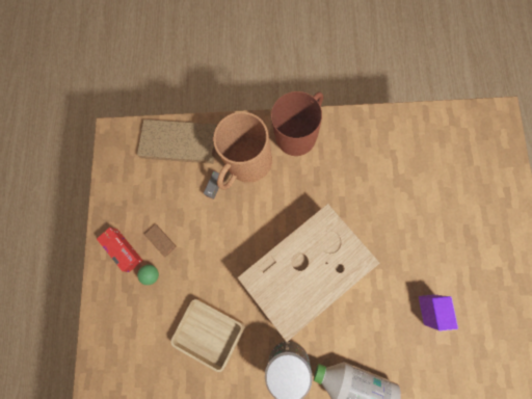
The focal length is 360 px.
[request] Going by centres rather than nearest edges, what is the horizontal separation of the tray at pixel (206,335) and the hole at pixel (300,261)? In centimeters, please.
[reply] About 21.5 centimeters.
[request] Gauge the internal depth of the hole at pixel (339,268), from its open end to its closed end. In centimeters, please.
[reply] About 1.9 centimeters.
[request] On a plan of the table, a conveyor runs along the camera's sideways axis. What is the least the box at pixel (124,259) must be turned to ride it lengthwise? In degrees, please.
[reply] About 48°.
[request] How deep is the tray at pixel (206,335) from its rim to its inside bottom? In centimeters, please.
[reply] About 2.4 centimeters.
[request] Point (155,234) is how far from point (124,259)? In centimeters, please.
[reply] About 7.4 centimeters.
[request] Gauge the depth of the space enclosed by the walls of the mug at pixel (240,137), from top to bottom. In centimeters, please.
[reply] About 12.5 centimeters.
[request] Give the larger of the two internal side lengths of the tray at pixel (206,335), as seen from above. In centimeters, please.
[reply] About 10.3 centimeters.
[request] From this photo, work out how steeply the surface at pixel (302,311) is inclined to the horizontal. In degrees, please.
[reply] About 0°.
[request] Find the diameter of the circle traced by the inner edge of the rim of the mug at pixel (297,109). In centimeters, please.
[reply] About 8.9 centimeters.
